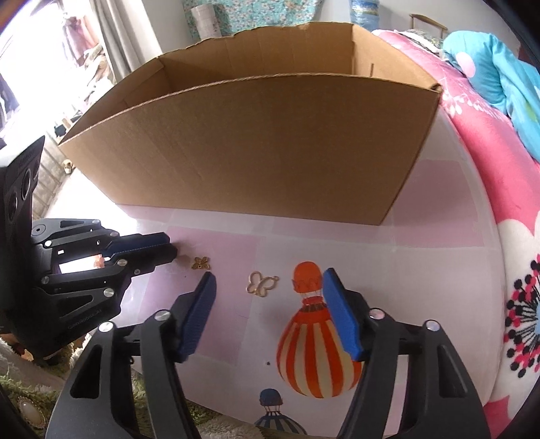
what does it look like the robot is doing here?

picking up small trinkets from the table

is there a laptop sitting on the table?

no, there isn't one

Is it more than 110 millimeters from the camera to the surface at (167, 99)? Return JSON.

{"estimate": false}

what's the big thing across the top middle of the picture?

an open cardboard box

